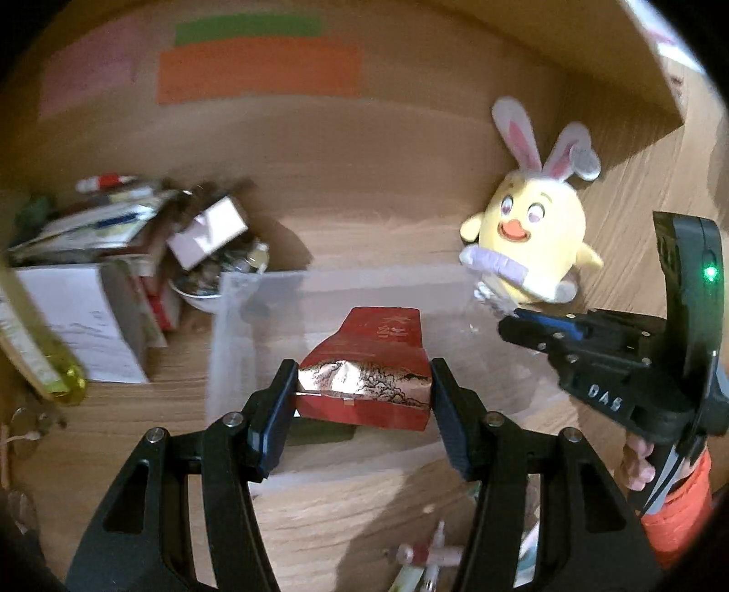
**Determine whether the spot at pixel [573, 277] is located at a distance greater than 0.16 m from the camera. Return a boolean.**
True

**Is the camera closer to the spot at pixel [448, 295] than to the spot at pixel [196, 198]? Return a boolean.**
False

**Depth to the spot at pixel [238, 284], please. Report lengths in metres. Number only.**
0.211

**For the spot at pixel [437, 192] and the spot at pixel [273, 347], which is farther from the camera?**
spot at pixel [437, 192]

